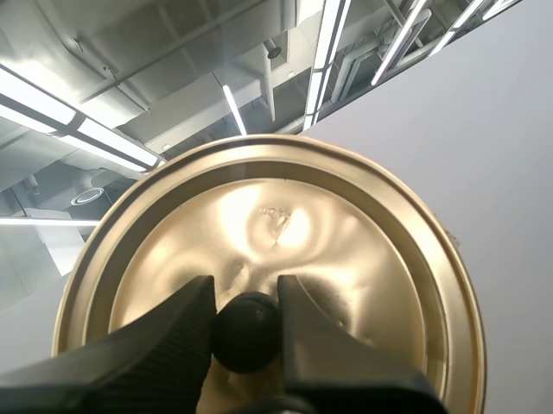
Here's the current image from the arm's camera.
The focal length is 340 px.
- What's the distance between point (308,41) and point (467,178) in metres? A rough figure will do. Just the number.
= 2.7
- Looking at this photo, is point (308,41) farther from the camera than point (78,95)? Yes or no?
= yes
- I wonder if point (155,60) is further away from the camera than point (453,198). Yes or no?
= yes
